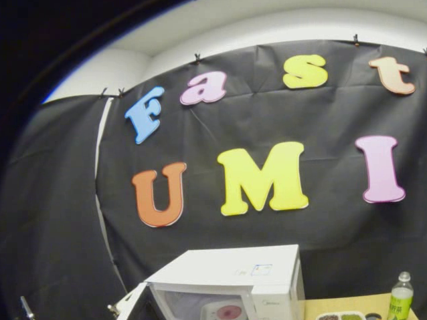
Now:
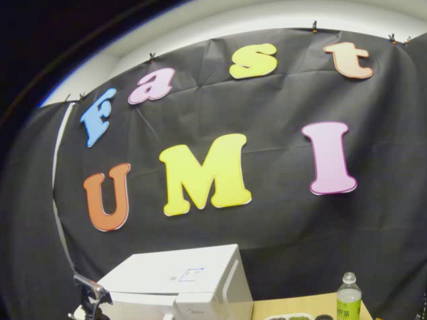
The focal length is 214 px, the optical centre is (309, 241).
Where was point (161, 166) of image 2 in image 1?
[219, 167]
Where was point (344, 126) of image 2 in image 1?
[393, 140]
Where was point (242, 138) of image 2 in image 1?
[300, 146]
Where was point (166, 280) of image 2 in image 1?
[235, 274]
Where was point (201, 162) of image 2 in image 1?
[260, 167]
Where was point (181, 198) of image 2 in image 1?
[239, 199]
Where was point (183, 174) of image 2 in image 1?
[241, 176]
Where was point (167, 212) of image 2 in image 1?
[224, 211]
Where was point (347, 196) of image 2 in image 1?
[396, 204]
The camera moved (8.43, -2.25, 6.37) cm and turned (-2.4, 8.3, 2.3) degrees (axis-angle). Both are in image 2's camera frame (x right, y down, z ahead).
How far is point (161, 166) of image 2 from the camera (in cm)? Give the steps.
In image 1: (219, 167)
Lens distortion: too large to triangulate
Estimated depth ≈ 62.1 cm
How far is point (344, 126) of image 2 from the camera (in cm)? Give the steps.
In image 1: (393, 140)
Lens distortion: too large to triangulate
Estimated depth ≈ 68.2 cm
